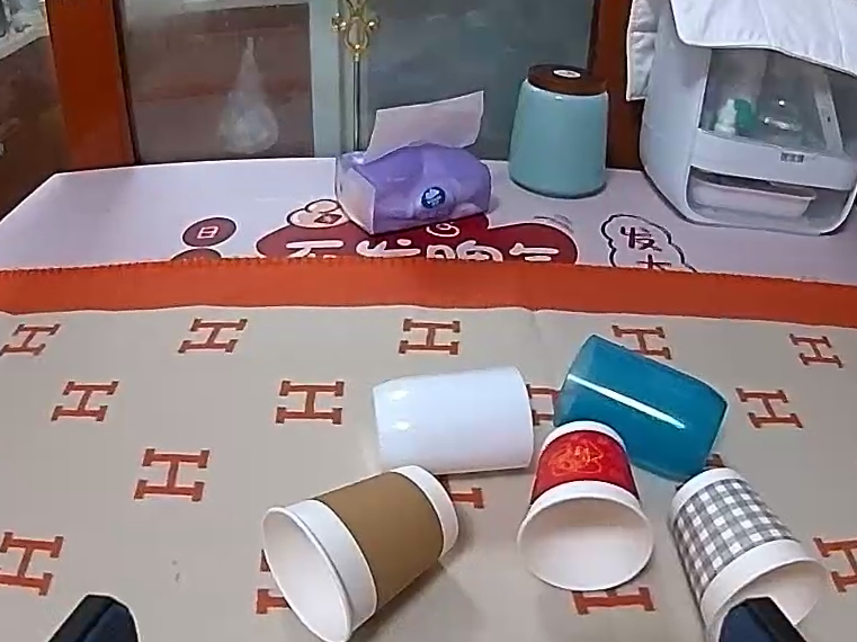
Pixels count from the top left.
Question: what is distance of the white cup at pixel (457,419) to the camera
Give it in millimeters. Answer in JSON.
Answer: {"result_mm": 402}

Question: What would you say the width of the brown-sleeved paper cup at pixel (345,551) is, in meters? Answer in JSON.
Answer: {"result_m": 0.062}

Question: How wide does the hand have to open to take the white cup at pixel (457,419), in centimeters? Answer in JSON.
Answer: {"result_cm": 5.9}

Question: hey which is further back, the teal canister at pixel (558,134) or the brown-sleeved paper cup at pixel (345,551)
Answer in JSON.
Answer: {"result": "teal canister"}

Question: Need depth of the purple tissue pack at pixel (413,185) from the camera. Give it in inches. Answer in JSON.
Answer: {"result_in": 25.7}

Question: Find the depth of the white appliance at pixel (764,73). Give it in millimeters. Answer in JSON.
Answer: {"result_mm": 617}

